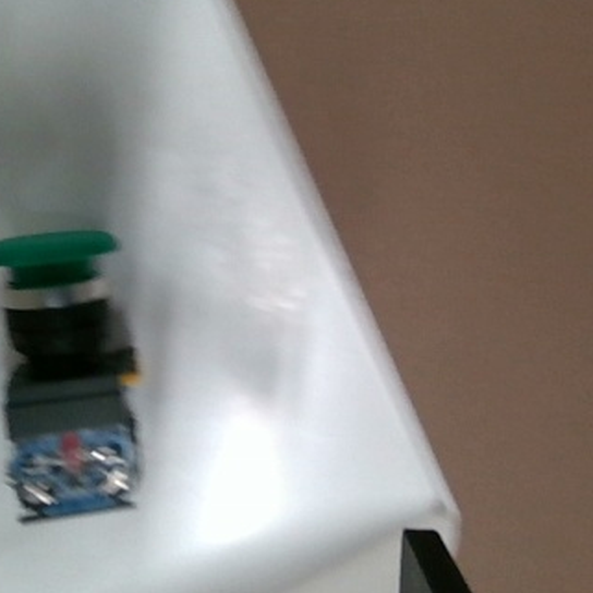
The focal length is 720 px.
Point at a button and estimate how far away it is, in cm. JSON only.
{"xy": [60, 377], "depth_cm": 20.1}
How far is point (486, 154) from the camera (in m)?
0.308
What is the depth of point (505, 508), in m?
0.326
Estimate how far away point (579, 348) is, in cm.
32.2
